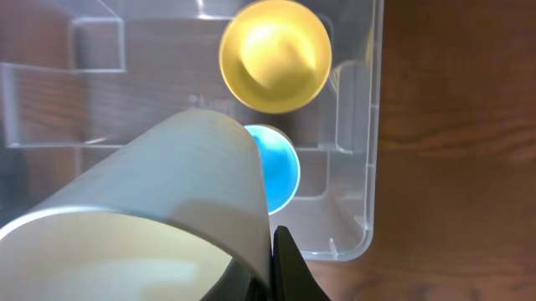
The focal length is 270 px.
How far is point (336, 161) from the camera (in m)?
0.367
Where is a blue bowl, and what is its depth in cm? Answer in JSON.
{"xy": [283, 176], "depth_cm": 22.4}
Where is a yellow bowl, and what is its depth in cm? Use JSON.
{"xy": [274, 46], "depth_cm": 32.4}
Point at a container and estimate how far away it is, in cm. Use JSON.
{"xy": [109, 67], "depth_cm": 37.0}
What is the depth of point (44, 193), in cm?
39.7
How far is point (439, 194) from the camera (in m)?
0.363
